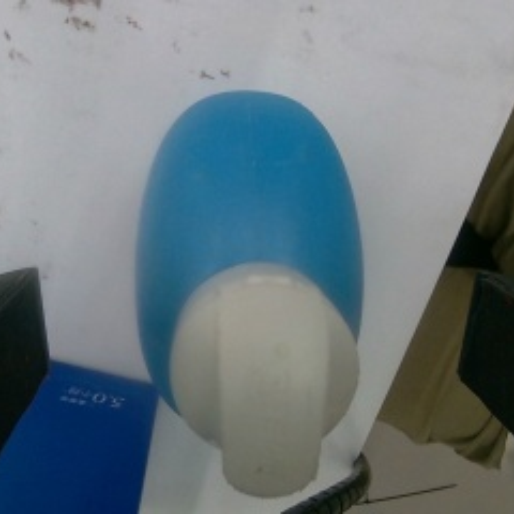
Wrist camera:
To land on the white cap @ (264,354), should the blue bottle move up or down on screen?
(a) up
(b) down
(b)
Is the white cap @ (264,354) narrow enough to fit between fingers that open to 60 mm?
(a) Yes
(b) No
(a)
